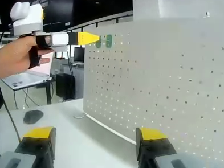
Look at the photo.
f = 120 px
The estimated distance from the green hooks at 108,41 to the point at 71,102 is 42.3 cm.
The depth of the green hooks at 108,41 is 38.1 cm.
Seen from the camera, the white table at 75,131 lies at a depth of 39.4 cm.
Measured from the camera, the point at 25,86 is 51.1 cm away.
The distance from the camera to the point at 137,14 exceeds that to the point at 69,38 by 238.4 cm.
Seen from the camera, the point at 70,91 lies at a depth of 253.0 cm.
